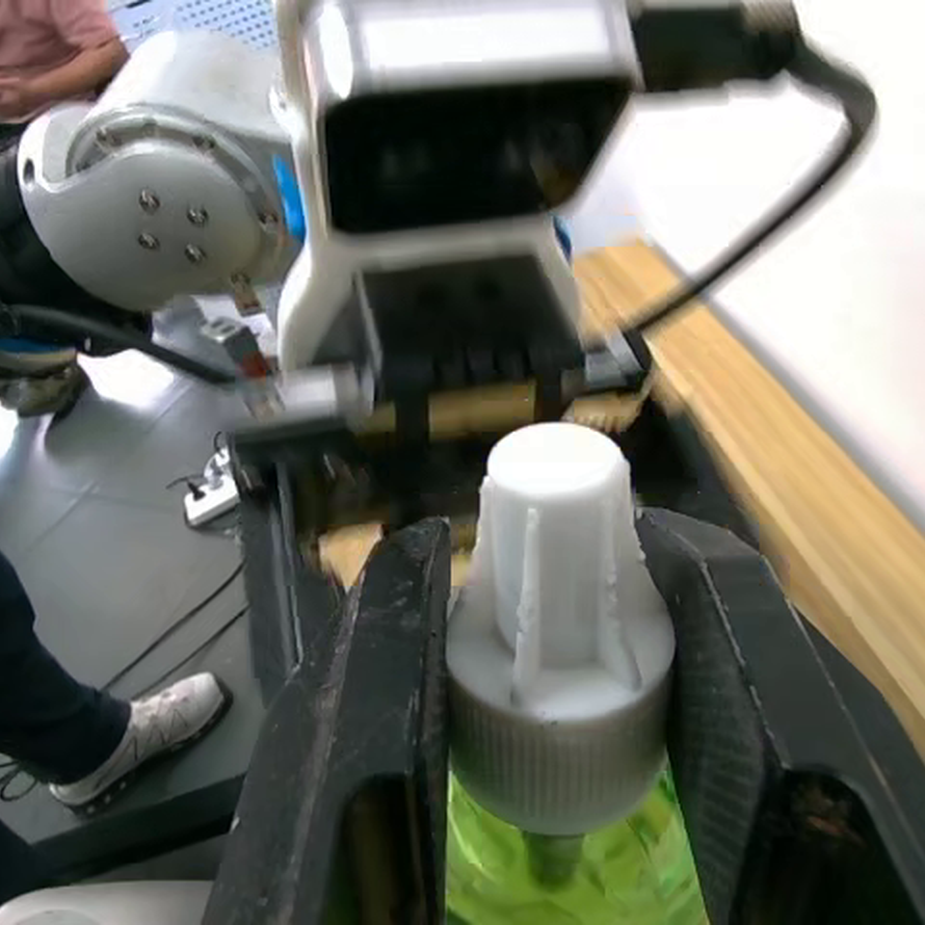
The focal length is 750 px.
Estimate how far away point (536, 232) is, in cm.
13.9
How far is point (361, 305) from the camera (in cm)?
13.5
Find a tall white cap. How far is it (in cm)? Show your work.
Pixel: (561, 634)
Edge pixels: (560, 424), (560, 835)
Span in the image = 835 − 424 = 411 px
Real span ≈ 4.5 cm
Depth = focal length × real span / span in the image = 750 × 4.5 / 411 = 8.2 cm
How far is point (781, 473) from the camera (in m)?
0.389
